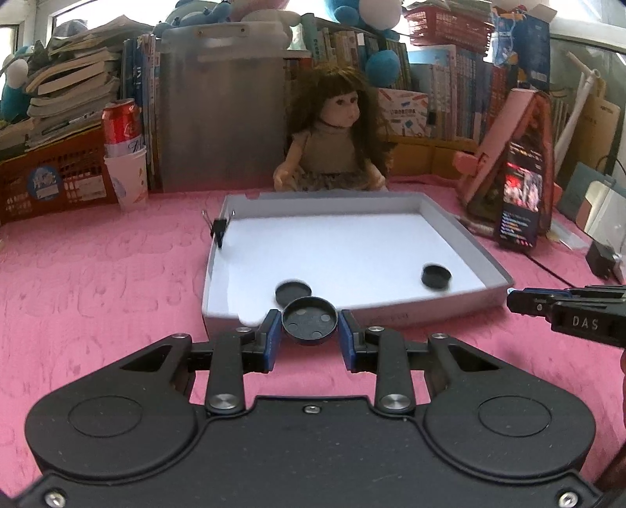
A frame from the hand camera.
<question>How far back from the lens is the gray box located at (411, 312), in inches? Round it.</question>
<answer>9 in.</answer>
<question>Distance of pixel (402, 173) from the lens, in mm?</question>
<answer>584 mm.</answer>
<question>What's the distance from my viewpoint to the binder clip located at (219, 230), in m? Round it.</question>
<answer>0.31 m.</answer>
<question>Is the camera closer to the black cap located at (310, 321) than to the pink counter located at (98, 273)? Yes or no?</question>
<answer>Yes.</answer>
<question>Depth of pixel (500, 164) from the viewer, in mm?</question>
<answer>390 mm.</answer>
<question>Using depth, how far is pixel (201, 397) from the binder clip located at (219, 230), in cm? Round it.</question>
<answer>18 cm.</answer>
